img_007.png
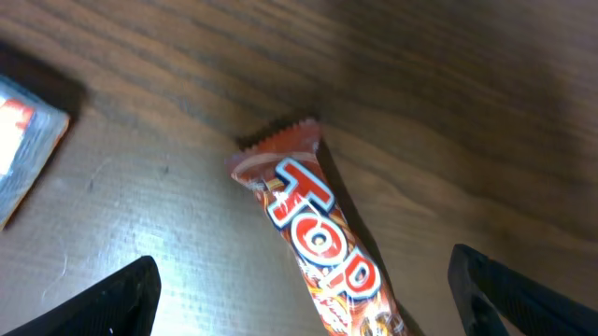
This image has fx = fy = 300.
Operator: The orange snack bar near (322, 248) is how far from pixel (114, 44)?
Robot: About 14.9 cm, straight-line.
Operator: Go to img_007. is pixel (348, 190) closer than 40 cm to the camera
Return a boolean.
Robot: True
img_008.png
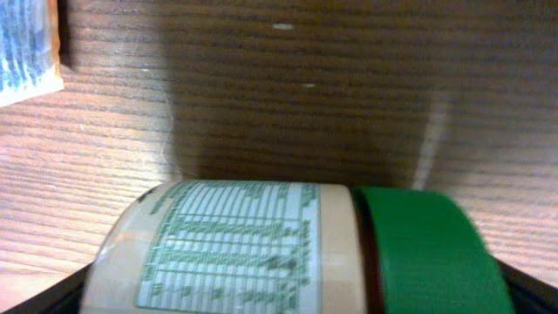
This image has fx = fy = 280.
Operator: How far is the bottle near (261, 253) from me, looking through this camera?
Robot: The camera is 5.7 cm from the bottle near (261, 253).
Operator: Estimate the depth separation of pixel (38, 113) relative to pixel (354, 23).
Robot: Around 2.7 cm deeper.
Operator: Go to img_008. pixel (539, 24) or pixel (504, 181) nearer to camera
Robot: Pixel (539, 24) is the nearer one.
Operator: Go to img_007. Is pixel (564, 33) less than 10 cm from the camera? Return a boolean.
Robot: False
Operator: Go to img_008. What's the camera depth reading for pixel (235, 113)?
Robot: It's 9.2 cm away.
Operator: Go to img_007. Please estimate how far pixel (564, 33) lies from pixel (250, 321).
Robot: Close to 27.4 cm.
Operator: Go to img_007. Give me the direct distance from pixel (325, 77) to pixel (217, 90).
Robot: Somewhere around 6.1 cm.
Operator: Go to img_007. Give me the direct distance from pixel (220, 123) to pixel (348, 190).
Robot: Close to 8.5 cm.
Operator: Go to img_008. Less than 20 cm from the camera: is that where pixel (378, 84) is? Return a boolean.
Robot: True
